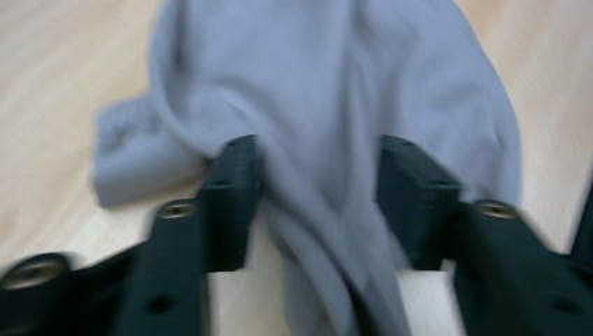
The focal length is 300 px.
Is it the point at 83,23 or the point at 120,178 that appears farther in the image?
the point at 83,23

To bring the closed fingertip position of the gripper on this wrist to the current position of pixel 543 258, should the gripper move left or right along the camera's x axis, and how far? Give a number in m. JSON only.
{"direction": "right", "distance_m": 0.038}

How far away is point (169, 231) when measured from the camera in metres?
0.067

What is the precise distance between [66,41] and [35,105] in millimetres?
67

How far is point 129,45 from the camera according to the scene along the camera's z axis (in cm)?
24.1

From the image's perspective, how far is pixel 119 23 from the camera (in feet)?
0.837

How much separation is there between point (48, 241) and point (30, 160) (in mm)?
63

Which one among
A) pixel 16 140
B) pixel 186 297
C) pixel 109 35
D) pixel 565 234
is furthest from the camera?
pixel 109 35

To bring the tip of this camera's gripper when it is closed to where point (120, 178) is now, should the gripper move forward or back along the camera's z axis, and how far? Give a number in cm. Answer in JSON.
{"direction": "forward", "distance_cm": 5.5}

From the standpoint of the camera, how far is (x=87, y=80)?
0.226 meters

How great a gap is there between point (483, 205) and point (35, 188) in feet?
0.768

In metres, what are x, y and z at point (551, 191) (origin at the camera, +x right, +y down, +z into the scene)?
(0.140, 0.012, 0.165)

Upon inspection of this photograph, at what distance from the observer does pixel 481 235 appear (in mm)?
65

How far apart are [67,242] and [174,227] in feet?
0.470

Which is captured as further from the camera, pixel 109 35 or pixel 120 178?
pixel 109 35

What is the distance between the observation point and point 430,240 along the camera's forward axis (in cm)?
7.9

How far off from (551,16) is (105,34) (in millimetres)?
351

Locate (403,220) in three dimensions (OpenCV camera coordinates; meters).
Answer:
(0.030, 0.015, 0.085)

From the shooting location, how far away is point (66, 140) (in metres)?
0.201

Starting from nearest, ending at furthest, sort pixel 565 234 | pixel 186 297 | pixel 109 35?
pixel 186 297 < pixel 565 234 < pixel 109 35

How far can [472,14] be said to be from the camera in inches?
9.21

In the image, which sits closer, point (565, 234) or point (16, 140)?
point (565, 234)

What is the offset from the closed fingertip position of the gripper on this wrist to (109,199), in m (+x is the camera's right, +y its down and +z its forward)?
(-0.117, 0.016, 0.061)

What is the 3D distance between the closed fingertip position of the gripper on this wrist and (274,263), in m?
0.066

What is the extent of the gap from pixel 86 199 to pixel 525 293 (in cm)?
20.9

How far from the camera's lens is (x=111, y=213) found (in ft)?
0.571

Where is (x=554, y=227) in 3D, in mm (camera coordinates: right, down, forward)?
(133, 31, 156)
